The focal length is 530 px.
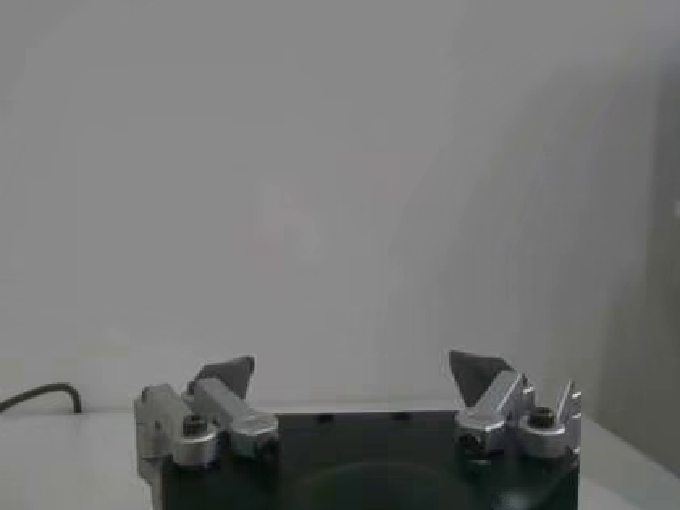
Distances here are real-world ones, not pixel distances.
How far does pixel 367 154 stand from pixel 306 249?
0.391ft

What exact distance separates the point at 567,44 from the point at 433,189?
226 millimetres

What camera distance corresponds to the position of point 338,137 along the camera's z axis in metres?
0.553

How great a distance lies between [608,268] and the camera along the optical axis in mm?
623

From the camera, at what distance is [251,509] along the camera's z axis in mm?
123

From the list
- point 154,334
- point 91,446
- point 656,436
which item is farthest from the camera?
point 656,436

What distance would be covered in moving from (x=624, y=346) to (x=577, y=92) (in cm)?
30.4

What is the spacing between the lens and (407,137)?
567 millimetres

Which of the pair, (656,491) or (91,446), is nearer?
(656,491)

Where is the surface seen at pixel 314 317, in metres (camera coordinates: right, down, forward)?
(-0.028, 0.066, 0.568)

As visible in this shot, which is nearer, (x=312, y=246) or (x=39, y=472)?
(x=39, y=472)

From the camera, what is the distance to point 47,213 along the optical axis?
0.507 m

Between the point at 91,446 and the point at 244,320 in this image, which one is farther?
the point at 244,320

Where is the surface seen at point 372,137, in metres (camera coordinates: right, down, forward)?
(0.034, -0.123, 0.560)

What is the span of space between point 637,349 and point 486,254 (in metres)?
0.229

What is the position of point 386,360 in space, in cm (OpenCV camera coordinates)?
(5.1, 11.6, 58.7)

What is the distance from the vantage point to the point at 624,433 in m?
0.643

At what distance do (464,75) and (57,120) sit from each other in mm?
413

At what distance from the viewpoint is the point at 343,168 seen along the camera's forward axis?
0.558m

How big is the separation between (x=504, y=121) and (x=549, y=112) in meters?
0.056

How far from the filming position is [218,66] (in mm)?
522

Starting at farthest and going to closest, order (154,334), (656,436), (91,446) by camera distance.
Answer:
1. (656,436)
2. (154,334)
3. (91,446)

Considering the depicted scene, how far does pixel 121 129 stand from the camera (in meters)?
0.511
